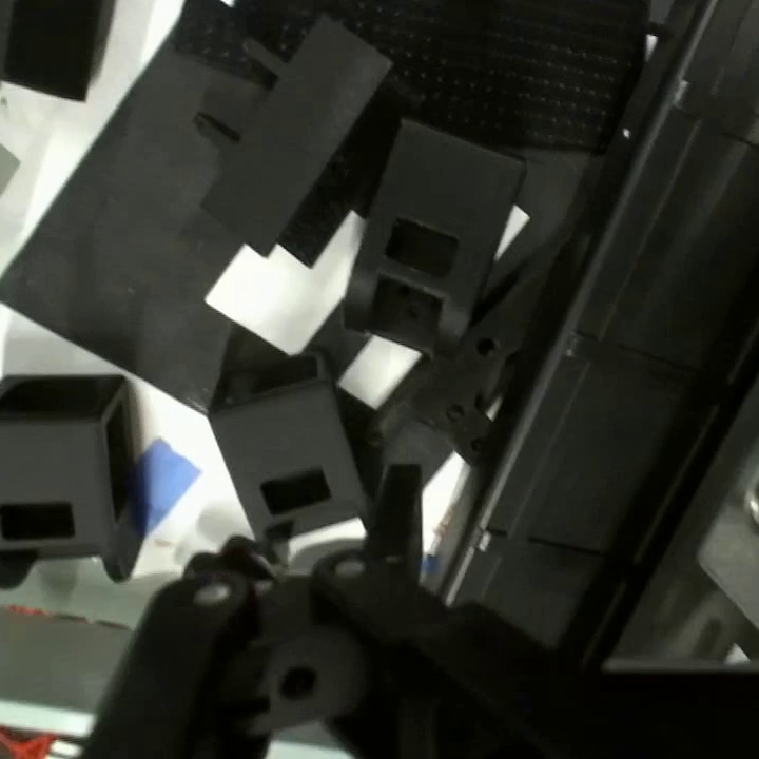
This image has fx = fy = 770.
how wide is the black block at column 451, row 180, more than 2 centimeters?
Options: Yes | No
Yes

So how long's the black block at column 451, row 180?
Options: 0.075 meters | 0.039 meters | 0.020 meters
0.075 meters

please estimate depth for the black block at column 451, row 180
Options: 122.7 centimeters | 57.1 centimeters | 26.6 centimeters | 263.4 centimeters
26.6 centimeters

